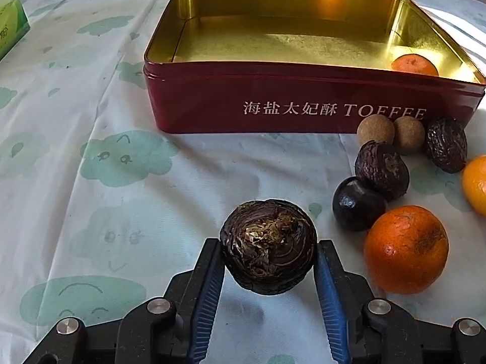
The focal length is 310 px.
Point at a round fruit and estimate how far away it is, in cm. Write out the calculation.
Position in the image: (356, 204)
Endpoints: (339, 222), (371, 188)
Apparent size = sqrt((371 - 339)^2 + (222 - 188)^2) = 47 px
Physical size ≈ 2.3 cm
Distance = focal length * physical size / apparent size = 310 * 2.3 / 47 = 15.2 cm
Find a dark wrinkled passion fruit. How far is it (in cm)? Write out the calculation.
Position in the image: (267, 238)
Endpoints: (222, 251), (316, 242)
Apparent size = sqrt((316 - 222)^2 + (251 - 242)^2) = 94 px
Physical size ≈ 3.5 cm
Distance = focal length * physical size / apparent size = 310 * 3.5 / 94 = 11.5 cm
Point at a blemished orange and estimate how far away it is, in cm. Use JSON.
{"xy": [407, 243], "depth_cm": 11.6}
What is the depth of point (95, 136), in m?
0.183
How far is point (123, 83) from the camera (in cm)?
21.8
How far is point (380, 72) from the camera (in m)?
0.162
